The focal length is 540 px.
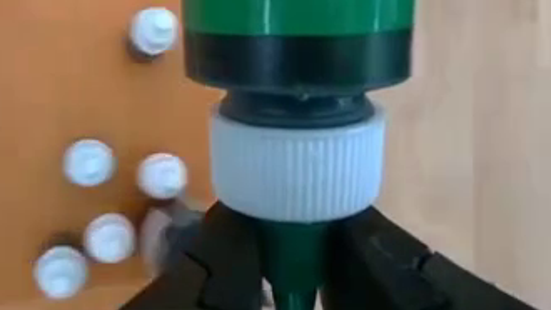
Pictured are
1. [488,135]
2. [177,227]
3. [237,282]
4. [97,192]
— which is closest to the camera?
[237,282]

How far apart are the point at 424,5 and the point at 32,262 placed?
0.235 meters

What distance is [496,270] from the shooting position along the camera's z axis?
317 millimetres

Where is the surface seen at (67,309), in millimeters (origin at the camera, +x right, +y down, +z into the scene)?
(-90, 67, 232)

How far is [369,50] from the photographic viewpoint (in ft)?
0.261

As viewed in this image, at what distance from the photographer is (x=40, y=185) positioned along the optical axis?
0.225 meters

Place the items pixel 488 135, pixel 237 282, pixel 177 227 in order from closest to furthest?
pixel 237 282
pixel 177 227
pixel 488 135

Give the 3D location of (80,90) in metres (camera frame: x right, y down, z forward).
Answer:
(-0.086, -0.028, 0.229)

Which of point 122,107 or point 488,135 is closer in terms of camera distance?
point 122,107

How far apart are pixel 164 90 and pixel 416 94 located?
137mm

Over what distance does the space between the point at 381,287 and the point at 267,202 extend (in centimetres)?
2.3

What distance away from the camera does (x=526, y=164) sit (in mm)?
322

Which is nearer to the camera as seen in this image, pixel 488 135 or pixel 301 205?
pixel 301 205

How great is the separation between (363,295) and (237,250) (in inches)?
0.73

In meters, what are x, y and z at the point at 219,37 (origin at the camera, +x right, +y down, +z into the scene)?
(-0.009, -0.018, 0.080)

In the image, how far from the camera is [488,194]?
1.027 ft

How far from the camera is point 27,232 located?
22.3cm

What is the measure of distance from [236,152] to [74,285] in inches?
5.44

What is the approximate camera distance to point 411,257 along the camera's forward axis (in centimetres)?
7.5

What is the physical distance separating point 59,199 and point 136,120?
0.155 ft

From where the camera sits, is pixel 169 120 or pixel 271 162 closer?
pixel 271 162

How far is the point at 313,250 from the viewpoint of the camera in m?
0.089

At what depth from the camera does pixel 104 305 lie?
0.237 meters
